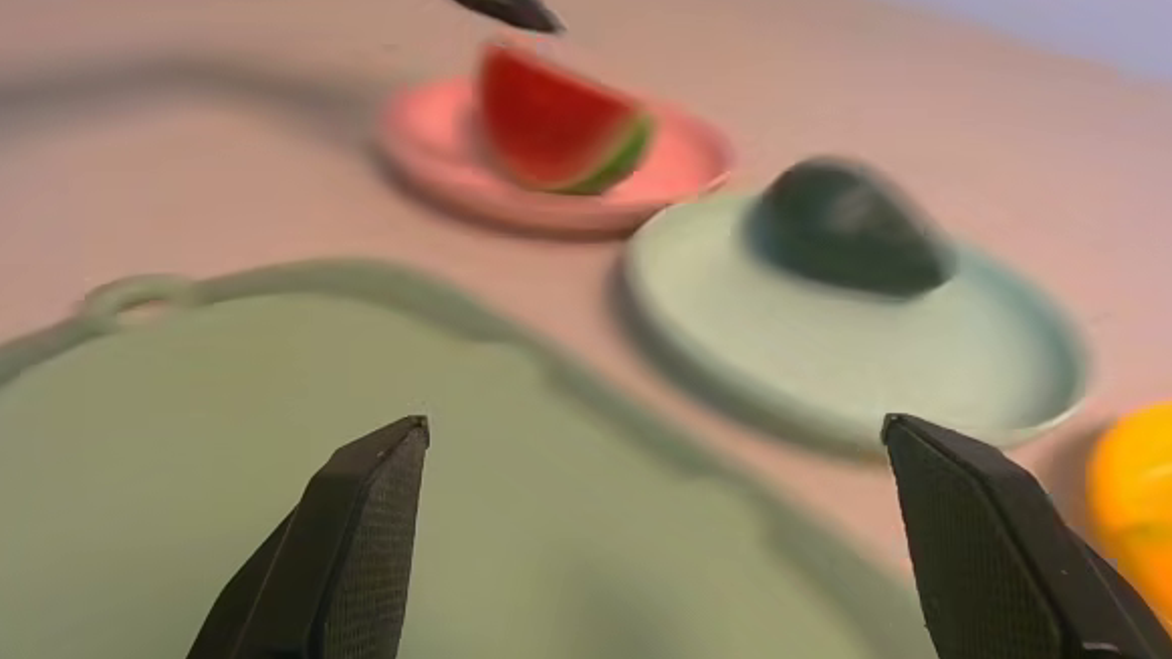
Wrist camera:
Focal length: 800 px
> Actual length of the avocado at pixel column 840, row 226, please. Tell me briefly.
8.5 cm.
> What does the avocado at pixel column 840, row 226 measure across? Tell me briefly.
5.2 cm, roughly.
> Give me the range from the camera to the watermelon wedge at pixel column 563, row 134. Tell me briefly.
Depth: 38.2 cm.
